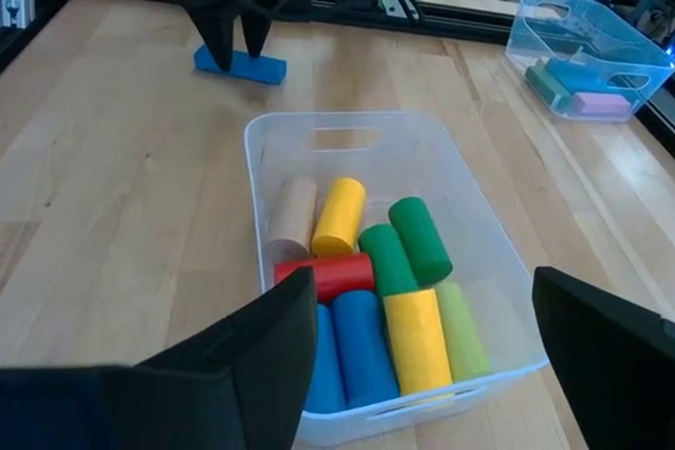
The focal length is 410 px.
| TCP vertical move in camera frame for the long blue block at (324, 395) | Down |
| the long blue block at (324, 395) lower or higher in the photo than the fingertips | Lower |
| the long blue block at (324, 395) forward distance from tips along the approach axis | 66 mm |
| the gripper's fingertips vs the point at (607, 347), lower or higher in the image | Higher |
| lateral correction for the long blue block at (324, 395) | Left |
